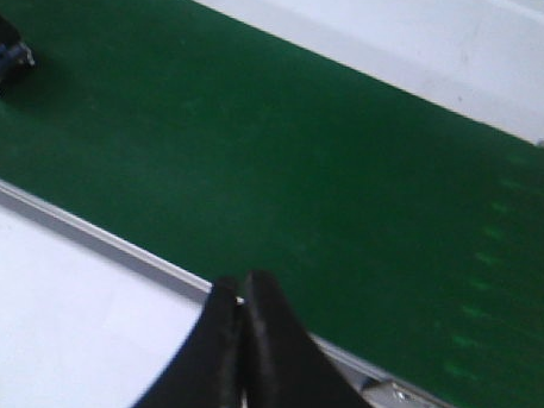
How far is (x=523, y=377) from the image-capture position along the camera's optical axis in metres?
0.291

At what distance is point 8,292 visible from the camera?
34.9cm

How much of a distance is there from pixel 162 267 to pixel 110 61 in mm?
123

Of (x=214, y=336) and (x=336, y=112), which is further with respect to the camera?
(x=336, y=112)

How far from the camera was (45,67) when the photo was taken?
1.061 feet

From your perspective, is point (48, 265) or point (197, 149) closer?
point (197, 149)

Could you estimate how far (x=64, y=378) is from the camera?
1.103ft

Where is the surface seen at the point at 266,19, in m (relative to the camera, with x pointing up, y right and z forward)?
(0.136, -0.004, 0.426)

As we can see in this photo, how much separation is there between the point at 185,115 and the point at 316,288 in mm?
117

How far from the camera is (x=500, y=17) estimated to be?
44.3 centimetres

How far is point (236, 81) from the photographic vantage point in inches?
13.00

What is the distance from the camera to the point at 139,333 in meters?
0.348

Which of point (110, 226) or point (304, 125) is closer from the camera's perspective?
point (110, 226)

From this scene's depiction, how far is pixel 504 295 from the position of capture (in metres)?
0.303

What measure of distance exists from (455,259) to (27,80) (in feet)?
0.819

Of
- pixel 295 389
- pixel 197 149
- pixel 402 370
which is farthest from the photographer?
pixel 197 149

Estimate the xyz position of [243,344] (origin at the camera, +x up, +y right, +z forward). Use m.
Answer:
(-0.022, -0.004, 0.092)

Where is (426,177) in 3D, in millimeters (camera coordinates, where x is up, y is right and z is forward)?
(14, 83, 320)

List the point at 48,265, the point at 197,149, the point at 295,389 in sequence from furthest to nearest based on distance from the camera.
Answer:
the point at 48,265
the point at 197,149
the point at 295,389

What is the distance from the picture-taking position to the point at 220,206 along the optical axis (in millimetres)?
305

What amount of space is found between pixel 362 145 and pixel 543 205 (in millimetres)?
99

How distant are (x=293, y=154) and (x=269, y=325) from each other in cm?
23.1

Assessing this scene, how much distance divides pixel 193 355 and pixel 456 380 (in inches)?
9.18
